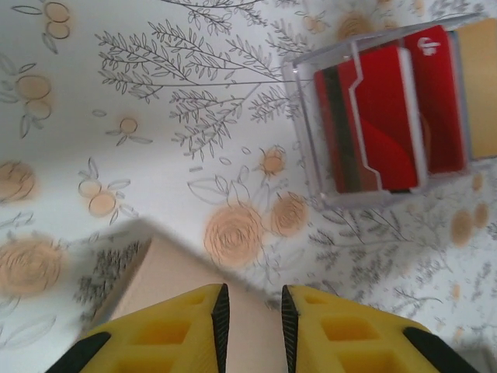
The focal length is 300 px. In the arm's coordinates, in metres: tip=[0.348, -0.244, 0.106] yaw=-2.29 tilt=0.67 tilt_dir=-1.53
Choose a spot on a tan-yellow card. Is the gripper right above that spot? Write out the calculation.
Tan-yellow card: at (481, 86)
Spot straight below the gripper: (178, 246)
Error right in the image ≈ 0.173 m
Error up in the image ≈ 0.094 m
Image right, in the arm's axes = (cos(yaw), sin(yaw)) = (cos(-2.29), sin(-2.29)) = (-0.659, -0.752)
Image up, in the arm's axes = (-sin(yaw), cos(yaw)) = (0.752, -0.659)
Move = error right × image right + error up × image up = 0.173 × (-0.659, -0.752) + 0.094 × (0.752, -0.659) = (-0.043, -0.192) m
New position = tip + move = (0.348, -0.244) + (-0.043, -0.192) = (0.305, -0.436) m
Distance to move = √((-0.043)² + (-0.192)²) = 0.197 m
Lined up (within 0.02 m)? 0.197 ≥ 0.02, so no
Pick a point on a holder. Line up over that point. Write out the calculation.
Holder: at (172, 280)
Spot straight below the gripper: (178, 246)
Error right in the image ≈ -0.006 m
Error up in the image ≈ -0.017 m
Image right, in the arm's axes = (cos(yaw), sin(yaw)) = (cos(-2.29), sin(-2.29)) = (-0.659, -0.752)
Image up, in the arm's axes = (-sin(yaw), cos(yaw)) = (0.752, -0.659)
Move = error right × image right + error up × image up = -0.006 × (-0.659, -0.752) + (-0.017) × (0.752, -0.659) = (-0.009, 0.016) m
New position = tip + move = (0.348, -0.244) + (-0.009, 0.016) = (0.339, -0.228) m
Distance to move = √((-0.009)² + 0.016²) = 0.018 m
Already lined up (within 0.02 m)? 0.018 < 0.02, so yes
